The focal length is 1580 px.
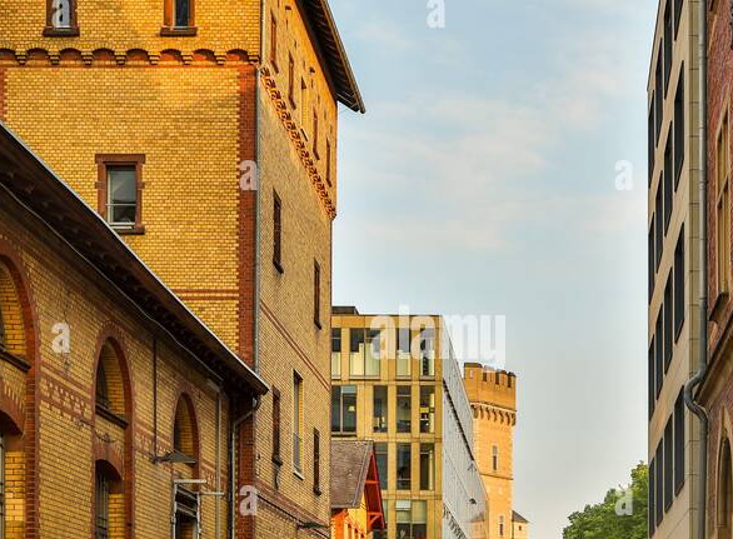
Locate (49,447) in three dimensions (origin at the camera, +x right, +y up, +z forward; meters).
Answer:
(-4.13, -2.32, 20.65)

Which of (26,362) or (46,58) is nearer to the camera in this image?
(26,362)

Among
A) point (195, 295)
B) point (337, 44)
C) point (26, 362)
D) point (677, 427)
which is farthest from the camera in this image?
point (337, 44)

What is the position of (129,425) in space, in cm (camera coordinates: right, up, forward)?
(-370, -245, 2473)

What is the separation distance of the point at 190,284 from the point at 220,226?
1.35 metres

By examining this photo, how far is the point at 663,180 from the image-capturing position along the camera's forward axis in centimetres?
3157

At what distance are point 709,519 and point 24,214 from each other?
33.4 ft

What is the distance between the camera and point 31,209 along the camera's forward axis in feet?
65.7

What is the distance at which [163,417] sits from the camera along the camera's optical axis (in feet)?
88.1

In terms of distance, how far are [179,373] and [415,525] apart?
51.8m

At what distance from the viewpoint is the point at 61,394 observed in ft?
70.0

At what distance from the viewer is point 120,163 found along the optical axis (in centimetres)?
3359

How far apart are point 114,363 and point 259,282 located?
9.19 metres

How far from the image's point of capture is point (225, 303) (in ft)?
108

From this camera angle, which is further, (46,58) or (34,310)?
(46,58)

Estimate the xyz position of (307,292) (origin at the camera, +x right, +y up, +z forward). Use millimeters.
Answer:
(-1498, -580, 40100)

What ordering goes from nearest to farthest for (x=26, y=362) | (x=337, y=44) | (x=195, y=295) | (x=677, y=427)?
(x=26, y=362) < (x=677, y=427) < (x=195, y=295) < (x=337, y=44)

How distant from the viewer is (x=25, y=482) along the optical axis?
19.7 m

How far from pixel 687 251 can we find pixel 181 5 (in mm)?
14246

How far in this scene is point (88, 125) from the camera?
33.5 meters

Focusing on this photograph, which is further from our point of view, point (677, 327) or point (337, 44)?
point (337, 44)

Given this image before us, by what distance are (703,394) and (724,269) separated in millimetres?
2519

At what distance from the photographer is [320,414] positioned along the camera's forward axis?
41954mm
